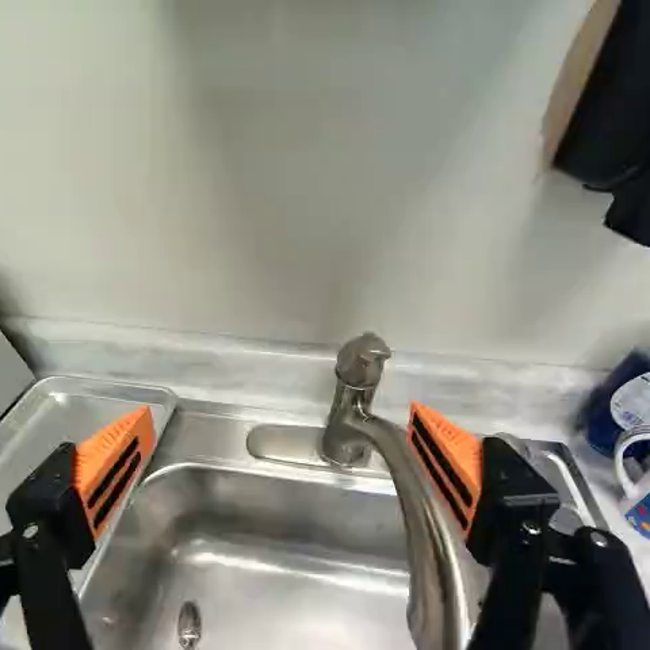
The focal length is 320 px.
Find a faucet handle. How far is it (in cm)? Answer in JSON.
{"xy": [363, 355], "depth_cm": 31.2}
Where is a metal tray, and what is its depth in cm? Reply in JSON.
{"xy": [62, 409], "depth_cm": 50.5}
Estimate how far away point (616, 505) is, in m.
0.386
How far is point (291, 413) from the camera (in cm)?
49.2
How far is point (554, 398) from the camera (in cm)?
43.1
